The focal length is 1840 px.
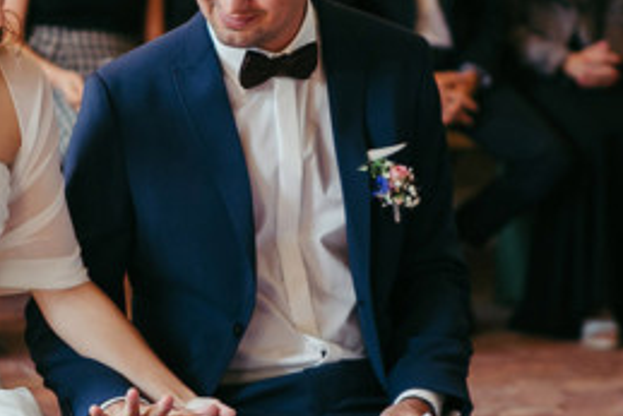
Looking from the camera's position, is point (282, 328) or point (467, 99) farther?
point (467, 99)

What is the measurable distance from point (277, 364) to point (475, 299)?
11.2 ft

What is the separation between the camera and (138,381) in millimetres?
2631

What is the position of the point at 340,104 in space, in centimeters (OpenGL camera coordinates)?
(4, 16, -280)

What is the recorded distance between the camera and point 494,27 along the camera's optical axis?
227 inches

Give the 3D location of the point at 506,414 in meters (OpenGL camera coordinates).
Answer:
(0.51, -0.54, -4.84)

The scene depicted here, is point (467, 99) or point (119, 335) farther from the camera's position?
point (467, 99)

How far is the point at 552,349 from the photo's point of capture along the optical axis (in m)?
5.54

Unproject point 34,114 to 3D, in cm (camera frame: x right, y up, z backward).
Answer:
(-41, 14, -271)

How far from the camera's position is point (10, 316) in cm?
552

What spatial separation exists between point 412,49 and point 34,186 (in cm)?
63

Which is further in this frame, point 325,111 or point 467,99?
point 467,99

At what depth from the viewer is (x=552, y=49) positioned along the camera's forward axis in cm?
580

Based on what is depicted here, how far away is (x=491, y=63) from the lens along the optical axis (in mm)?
5747

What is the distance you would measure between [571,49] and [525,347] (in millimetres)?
1010

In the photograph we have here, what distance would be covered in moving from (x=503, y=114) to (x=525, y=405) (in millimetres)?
1128

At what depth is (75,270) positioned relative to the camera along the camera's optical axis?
8.77ft

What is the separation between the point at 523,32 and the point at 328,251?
3.20 metres

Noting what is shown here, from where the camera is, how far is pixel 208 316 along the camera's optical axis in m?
2.70

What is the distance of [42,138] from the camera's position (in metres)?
2.71

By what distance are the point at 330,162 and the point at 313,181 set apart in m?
0.04
